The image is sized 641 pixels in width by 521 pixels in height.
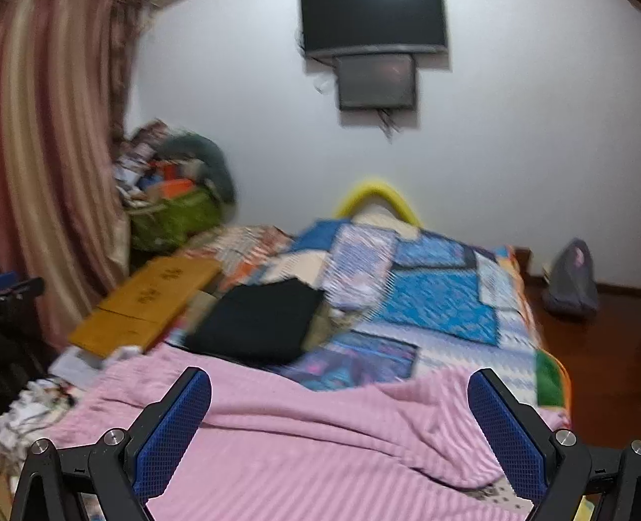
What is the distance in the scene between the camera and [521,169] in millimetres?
1319

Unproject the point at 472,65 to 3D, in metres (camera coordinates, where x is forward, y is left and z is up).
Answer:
(1.175, -0.731, 0.995)

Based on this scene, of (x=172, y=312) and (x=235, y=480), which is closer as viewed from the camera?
(x=235, y=480)

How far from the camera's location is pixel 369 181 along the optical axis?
1.630 m

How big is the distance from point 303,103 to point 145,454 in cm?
173.8

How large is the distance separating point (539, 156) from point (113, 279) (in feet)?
8.220

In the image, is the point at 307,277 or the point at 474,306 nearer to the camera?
the point at 474,306

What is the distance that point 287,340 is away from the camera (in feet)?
1.749

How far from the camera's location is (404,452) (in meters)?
0.293

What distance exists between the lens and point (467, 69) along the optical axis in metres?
1.195

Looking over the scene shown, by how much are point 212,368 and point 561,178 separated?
1.780 m

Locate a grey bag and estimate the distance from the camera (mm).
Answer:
(571, 280), 1189 mm

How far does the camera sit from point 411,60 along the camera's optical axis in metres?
1.213

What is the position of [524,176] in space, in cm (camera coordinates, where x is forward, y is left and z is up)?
(132.7, -105.8, 46.7)

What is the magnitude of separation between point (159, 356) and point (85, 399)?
184 millimetres

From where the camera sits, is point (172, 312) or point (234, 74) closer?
point (172, 312)

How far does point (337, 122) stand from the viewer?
5.034ft

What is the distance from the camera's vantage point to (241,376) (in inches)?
17.88
